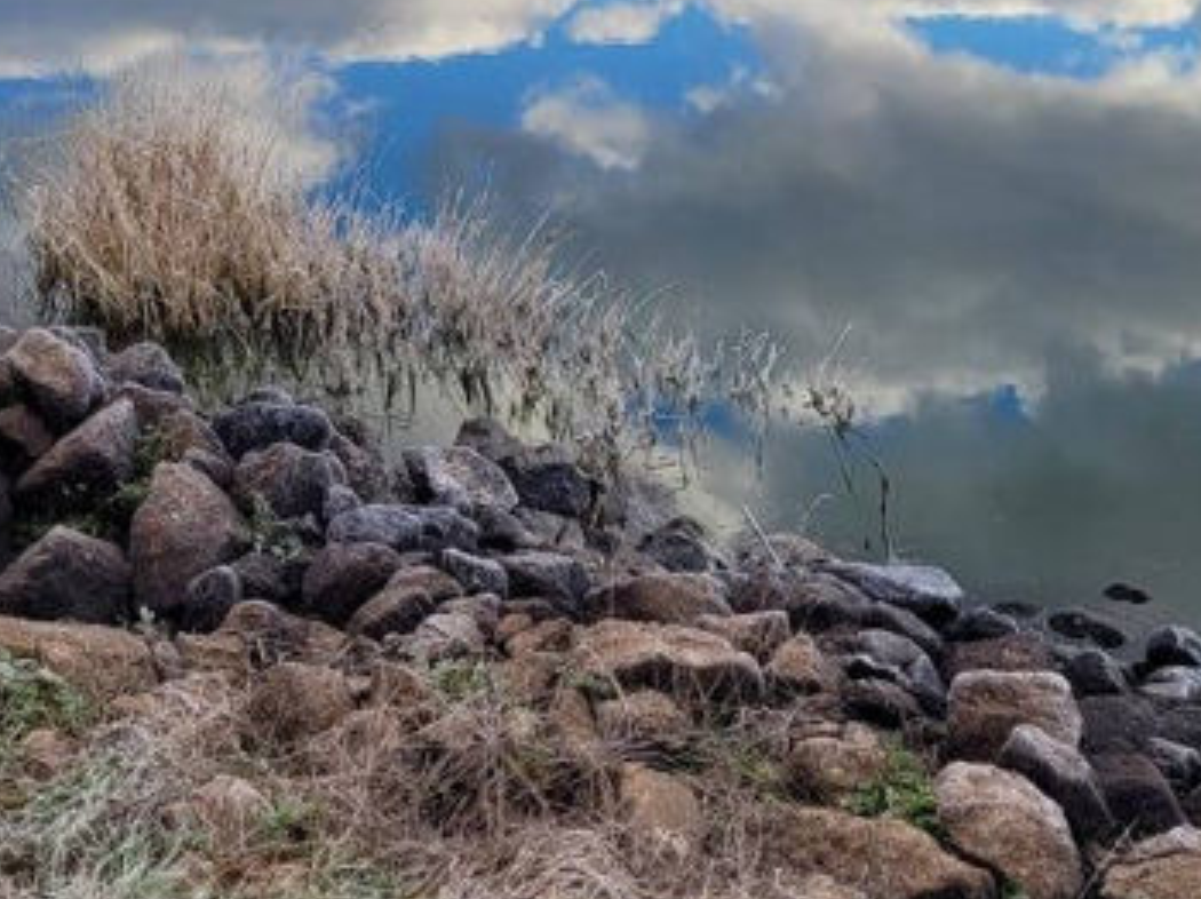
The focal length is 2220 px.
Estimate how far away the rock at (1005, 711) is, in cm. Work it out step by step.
Edge pixels: (946, 712), (1079, 712)
Physical span ≈ 38.2 cm
Span in the image = 1079 - 946 = 133 px
Distance = focal length × physical span / span in the image = 2220 × 38.2 / 133 = 637.6 cm
